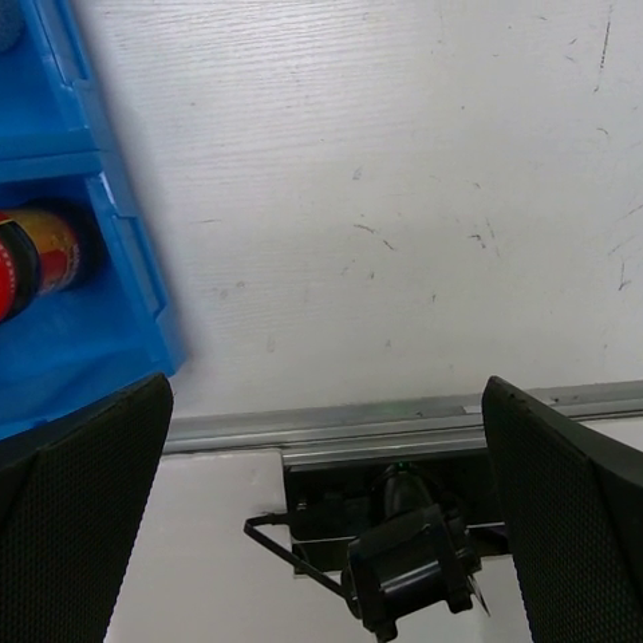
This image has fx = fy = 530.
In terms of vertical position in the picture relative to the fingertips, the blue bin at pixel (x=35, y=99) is further up.
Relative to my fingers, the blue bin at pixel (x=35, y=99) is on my left.
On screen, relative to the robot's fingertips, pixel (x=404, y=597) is lower.
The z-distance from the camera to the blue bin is 35.8 centimeters.
